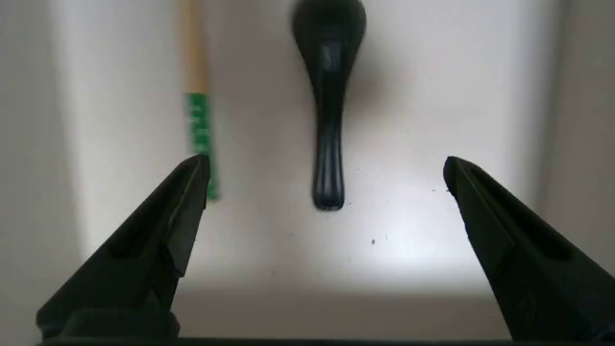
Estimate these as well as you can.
What's the spatial distance between the surface at (502, 56) and the surface at (408, 102)?
1. 28 cm 2. 6 cm 3. 59 cm 4. 13 cm
=> 2
What's the spatial distance between the surface at (175, 63) and the surface at (379, 139)?
1. 7 cm 2. 32 cm 3. 15 cm 4. 3 cm
=> 3
What's the spatial distance between the surface at (491, 73) and the surface at (392, 90)?
1. 4 cm 2. 6 cm 3. 3 cm 4. 9 cm
=> 2
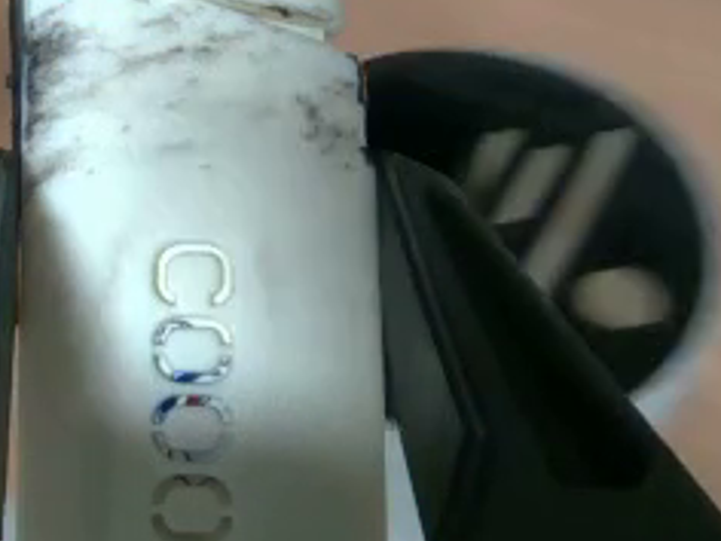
What's the spatial distance between the surface at (380, 105) and the surface at (563, 166)? Roughly is fine.
=> 6 cm
What's the spatial distance between the surface at (688, 426) and the surface at (56, 151)?
1. 41 cm 2. 10 cm 3. 20 cm
=> 1
What's the spatial distance between the surface at (685, 13) and the surface at (429, 93)?
1. 36 cm 2. 60 cm
=> 1
